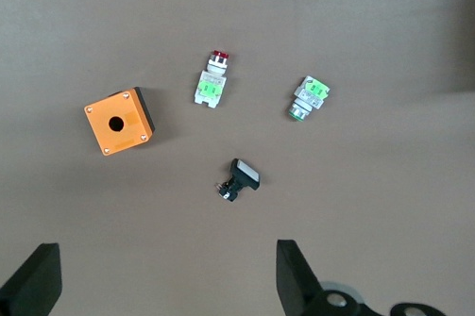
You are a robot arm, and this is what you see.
[request] Which horizontal and vertical shift centers the end effector on the orange box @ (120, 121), in cm? Format: JSON Use signs: + is right and down.
[reply] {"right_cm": -9.5, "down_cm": -1.7}
[request] how far is the orange box in front of gripper along the direction its pointing
Use cm. Format: JSON
[reply] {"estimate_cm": 36.0}
